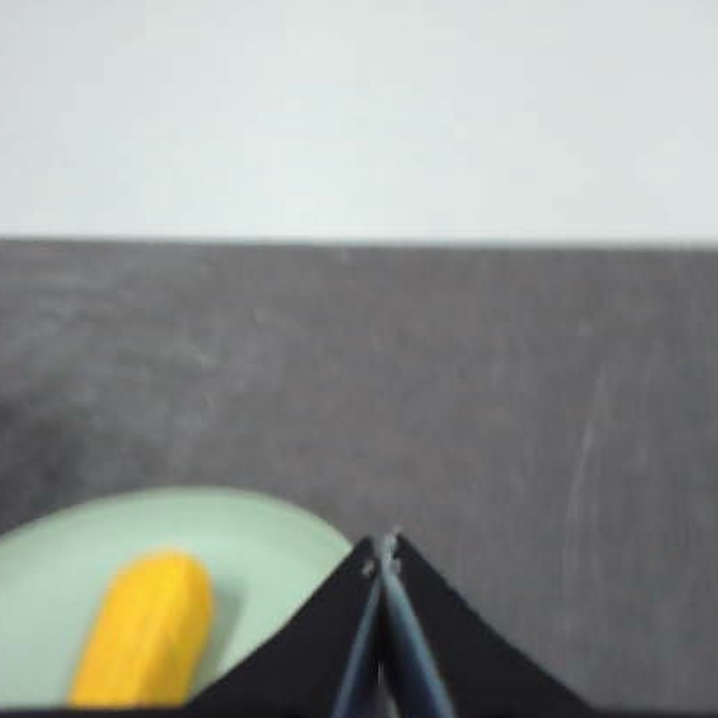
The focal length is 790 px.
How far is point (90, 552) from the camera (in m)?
0.370
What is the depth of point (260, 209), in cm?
79.8
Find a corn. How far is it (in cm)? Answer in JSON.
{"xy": [146, 643], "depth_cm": 28.2}
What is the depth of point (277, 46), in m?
0.719
